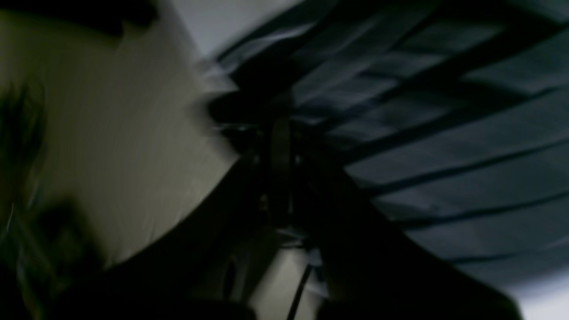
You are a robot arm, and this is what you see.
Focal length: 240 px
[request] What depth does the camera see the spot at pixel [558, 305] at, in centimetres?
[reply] Around 16.5 centimetres.
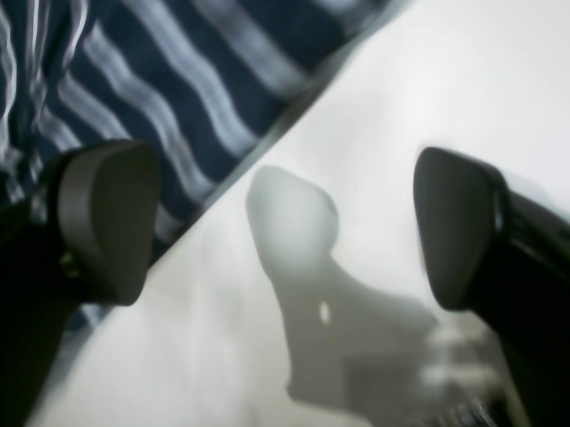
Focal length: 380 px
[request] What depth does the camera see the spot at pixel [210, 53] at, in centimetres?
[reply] Around 15.0 centimetres.
